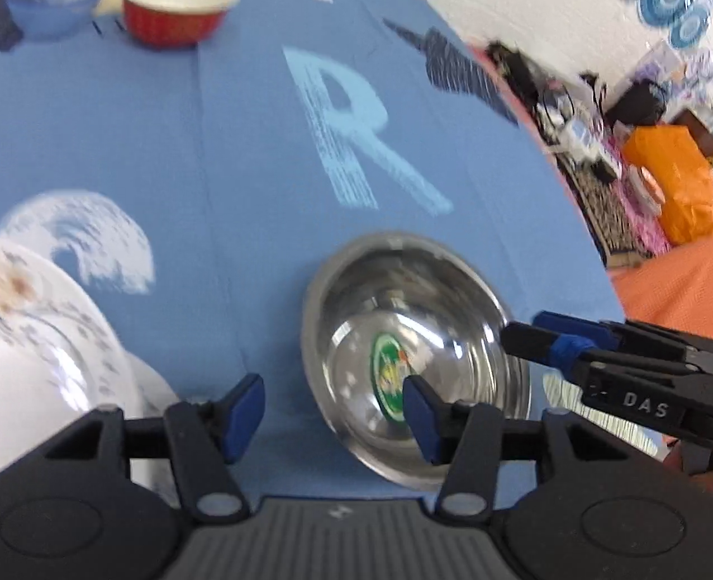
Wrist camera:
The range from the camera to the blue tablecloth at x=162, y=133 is 255mm.
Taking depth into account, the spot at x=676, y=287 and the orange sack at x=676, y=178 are 479mm apart.
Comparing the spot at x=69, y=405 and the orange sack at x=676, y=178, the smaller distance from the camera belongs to the spot at x=69, y=405.
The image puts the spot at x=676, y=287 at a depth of 690mm.
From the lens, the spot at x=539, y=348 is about 200mm away.
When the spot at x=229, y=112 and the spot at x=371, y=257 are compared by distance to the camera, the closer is the spot at x=371, y=257.
